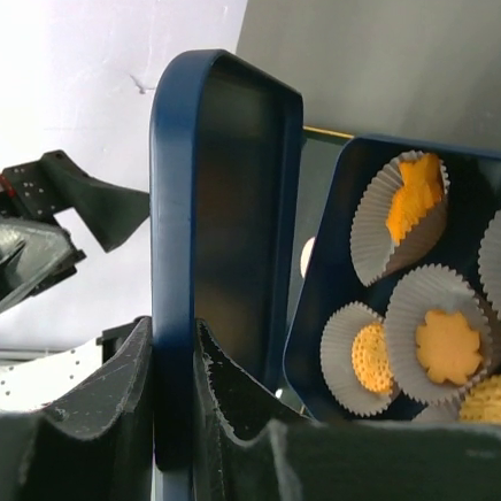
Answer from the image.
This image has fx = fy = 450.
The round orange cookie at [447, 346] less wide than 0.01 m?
no
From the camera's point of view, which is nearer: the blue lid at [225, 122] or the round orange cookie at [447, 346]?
the blue lid
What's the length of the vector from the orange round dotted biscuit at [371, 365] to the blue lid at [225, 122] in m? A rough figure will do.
0.23 m
